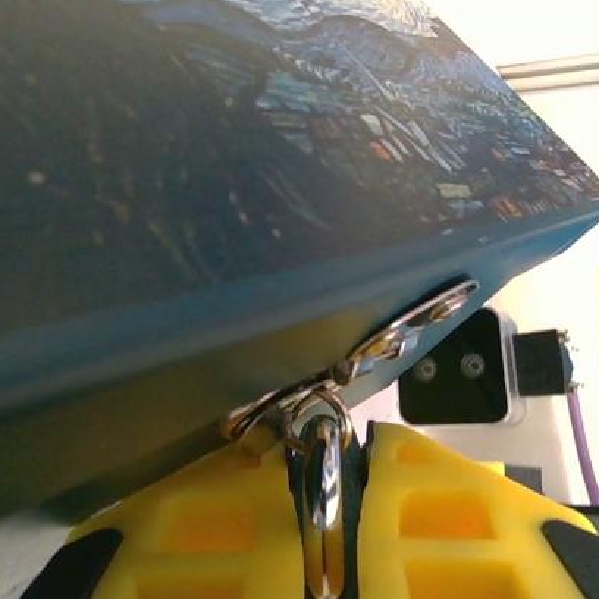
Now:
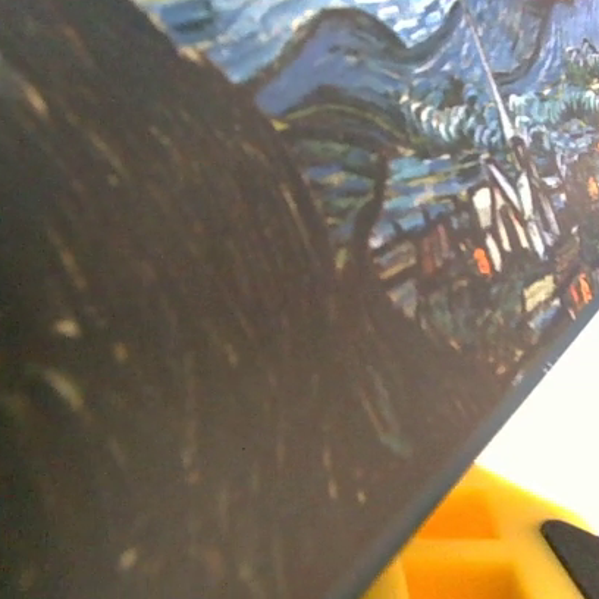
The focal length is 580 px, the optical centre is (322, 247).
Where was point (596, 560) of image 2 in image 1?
on the gripper
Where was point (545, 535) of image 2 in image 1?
on the gripper
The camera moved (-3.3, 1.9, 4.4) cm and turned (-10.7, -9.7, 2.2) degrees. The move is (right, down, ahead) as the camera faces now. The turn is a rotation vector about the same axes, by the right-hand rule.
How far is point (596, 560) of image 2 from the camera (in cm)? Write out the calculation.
Match in image 1: it moves with the camera, so can't triangulate
Depth by eye ≈ 5.6 cm
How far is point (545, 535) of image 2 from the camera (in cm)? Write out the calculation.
Match in image 1: it moves with the camera, so can't triangulate
Depth by eye ≈ 6.0 cm
